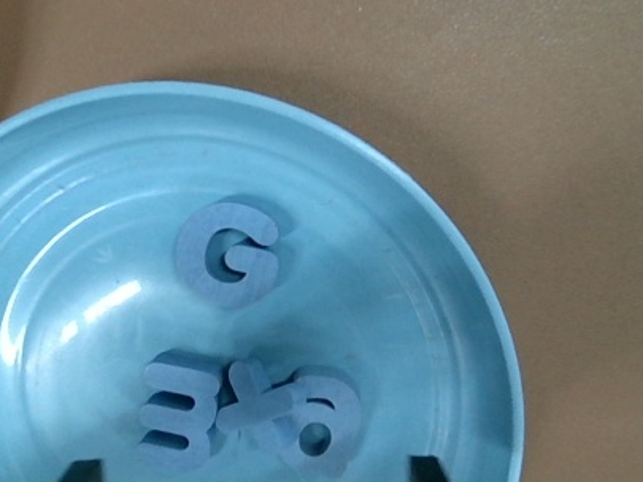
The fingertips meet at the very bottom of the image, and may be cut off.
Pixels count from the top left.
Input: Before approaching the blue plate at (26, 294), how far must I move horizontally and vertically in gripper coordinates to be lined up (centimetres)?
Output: 7.5 cm left, 4.3 cm up
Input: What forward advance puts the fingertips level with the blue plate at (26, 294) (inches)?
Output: 1.5 in
